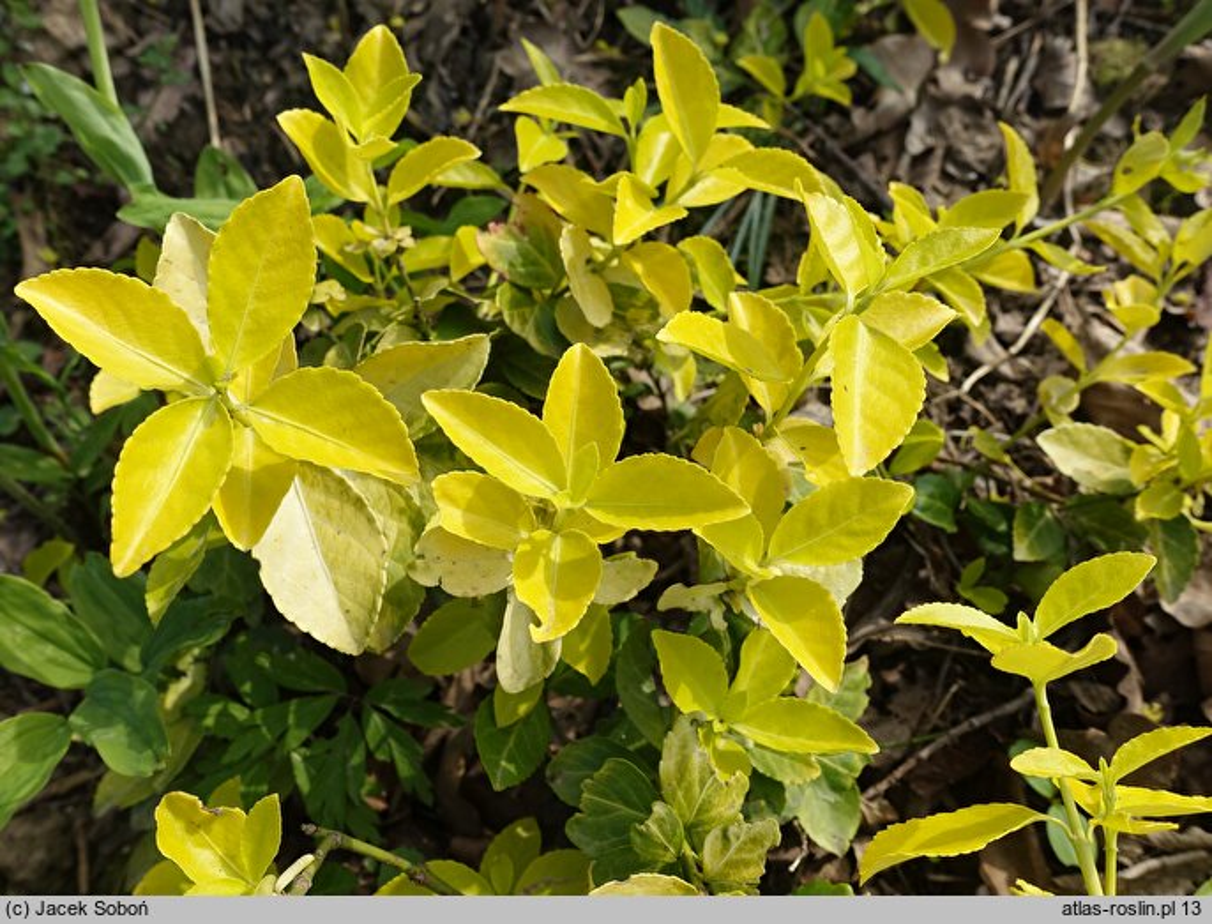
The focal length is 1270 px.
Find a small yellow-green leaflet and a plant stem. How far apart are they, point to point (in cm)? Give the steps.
Small yellow-green leaflet: at (260, 274), depth ≈ 27.1 cm
Plant stem: at (1069, 802), depth ≈ 29.5 cm
Offset in the image plane ≈ 21.7 cm
Depth offset = 29.5 − 27.1 = 2.4 cm
Distance = √(offset in the image plane² + depth offset²) = √(21.7² + 2.4²) = 21.8 cm
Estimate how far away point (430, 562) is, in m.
0.303
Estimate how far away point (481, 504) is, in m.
0.293
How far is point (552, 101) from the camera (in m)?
0.350
